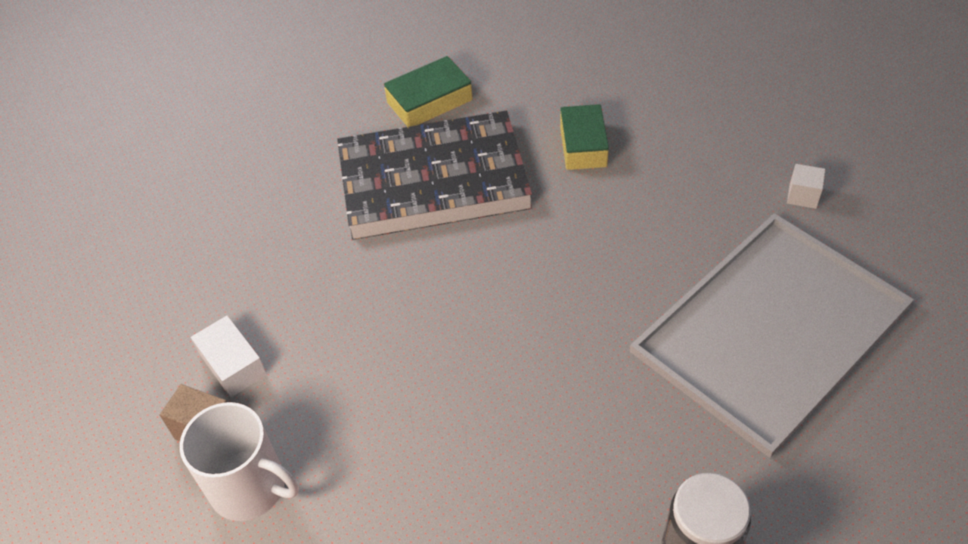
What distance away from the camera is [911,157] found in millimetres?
1362

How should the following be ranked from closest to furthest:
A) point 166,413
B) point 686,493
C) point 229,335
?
point 686,493 < point 166,413 < point 229,335

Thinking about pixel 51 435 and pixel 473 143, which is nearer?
pixel 51 435

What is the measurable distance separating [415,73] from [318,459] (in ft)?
2.054

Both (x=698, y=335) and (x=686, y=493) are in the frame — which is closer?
(x=686, y=493)

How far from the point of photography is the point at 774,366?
1.162 m

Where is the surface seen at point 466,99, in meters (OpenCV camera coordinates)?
(-0.026, -0.260, 1.470)

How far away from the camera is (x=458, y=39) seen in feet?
5.151

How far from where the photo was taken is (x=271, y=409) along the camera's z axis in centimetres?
116.4

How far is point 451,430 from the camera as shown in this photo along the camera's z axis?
3.723 ft

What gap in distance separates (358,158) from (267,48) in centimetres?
33.7

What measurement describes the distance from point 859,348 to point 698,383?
202mm

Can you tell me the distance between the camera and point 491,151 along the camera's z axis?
1.369 metres

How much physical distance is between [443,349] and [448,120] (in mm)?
378

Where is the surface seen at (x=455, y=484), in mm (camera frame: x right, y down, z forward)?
(-32, 238, 1092)

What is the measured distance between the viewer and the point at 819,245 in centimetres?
125.7

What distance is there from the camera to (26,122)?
1500mm
